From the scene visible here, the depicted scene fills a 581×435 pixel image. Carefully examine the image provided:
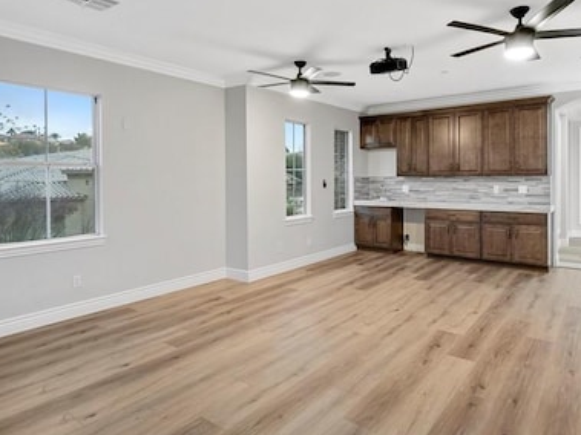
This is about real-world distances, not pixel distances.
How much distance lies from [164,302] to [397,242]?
4086 millimetres

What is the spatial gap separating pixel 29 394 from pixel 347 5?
3498mm

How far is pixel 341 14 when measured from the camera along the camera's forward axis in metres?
3.14

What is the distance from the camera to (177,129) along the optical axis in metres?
5.10

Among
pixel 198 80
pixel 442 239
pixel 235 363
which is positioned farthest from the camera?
pixel 442 239

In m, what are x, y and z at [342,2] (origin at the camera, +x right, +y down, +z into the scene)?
(0.41, -1.68, 2.90)

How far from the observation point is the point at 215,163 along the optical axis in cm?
557

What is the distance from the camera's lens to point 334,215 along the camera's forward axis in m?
7.03

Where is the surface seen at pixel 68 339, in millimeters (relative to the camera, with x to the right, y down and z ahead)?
(-1872, 1014, 3886)

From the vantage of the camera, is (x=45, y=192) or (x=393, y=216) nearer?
(x=45, y=192)

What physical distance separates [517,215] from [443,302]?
223 cm

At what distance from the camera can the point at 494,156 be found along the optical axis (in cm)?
583

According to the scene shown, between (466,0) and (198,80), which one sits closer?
(466,0)

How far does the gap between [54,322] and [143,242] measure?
1.10 m

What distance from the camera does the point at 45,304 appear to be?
167 inches

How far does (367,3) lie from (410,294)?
10.5ft

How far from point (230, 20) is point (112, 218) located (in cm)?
249

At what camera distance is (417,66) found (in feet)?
14.9

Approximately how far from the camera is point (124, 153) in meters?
4.65

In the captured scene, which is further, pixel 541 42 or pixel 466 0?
pixel 541 42

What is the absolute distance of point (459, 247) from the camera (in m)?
6.15

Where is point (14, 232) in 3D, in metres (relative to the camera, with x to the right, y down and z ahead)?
(-2.47, 0.09, 4.06)

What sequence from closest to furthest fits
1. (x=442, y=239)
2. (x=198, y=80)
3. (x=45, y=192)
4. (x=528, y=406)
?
(x=528, y=406)
(x=45, y=192)
(x=198, y=80)
(x=442, y=239)
